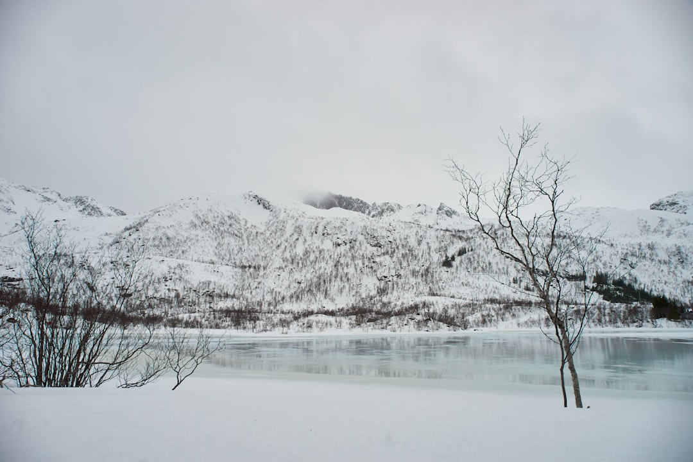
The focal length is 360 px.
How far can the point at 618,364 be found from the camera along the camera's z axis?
22328 millimetres

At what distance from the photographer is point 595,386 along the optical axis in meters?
15.9

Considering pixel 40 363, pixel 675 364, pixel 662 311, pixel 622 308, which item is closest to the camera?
pixel 40 363

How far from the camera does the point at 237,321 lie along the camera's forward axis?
73250 mm

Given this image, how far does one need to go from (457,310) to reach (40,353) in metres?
77.1

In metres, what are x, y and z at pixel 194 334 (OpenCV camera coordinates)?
(-23.48, 16.03, 56.31)

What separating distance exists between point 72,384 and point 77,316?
2279 millimetres

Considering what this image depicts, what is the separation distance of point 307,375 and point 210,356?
12.2 metres

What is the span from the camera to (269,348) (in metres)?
37.4

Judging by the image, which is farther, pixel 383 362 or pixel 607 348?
pixel 607 348

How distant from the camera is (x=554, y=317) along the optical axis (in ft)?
29.9

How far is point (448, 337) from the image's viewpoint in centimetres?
5022

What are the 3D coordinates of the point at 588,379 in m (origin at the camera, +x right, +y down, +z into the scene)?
(11.73, 7.19, 17.62)

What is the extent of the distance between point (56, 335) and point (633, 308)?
8951 centimetres

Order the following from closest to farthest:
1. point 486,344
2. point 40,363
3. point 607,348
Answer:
1. point 40,363
2. point 607,348
3. point 486,344

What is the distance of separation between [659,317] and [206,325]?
261ft

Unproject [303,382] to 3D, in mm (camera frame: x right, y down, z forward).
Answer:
(-1980, 7041, 16891)

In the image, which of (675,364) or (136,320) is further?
(675,364)

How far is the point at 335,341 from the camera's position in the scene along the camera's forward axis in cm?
4675

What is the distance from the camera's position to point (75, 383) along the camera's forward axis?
11242mm

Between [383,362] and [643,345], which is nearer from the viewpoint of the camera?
[383,362]

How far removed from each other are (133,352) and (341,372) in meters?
12.4

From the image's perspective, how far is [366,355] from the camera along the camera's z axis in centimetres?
2939
